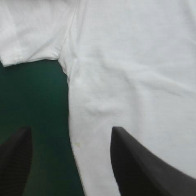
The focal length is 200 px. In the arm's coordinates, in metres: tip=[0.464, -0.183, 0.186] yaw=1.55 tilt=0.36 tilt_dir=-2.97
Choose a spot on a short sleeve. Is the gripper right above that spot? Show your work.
Short sleeve: pixel (27, 32)
Spot straight below the gripper: (78, 114)
Error right in the picture ≈ -0.058 m
Error up in the picture ≈ 0.096 m
Picture right, in the arm's axes = (cos(yaw), sin(yaw)) = (cos(1.55), sin(1.55)) = (0.021, 1.000)
Picture up, in the arm's axes = (-sin(yaw), cos(yaw)) = (-1.000, 0.021)
Move = error right · picture right + error up · picture up = -0.058 · (0.021, 1.000) + 0.096 · (-1.000, 0.021) = (-0.097, -0.056) m
Goal = tip + move = (0.464, -0.183) + (-0.097, -0.056) = (0.367, -0.239) m
Length of the move = √((-0.097)² + (-0.056)²) = 0.112 m
Lined up (within 0.02 m)? 0.112 ≥ 0.02, so no
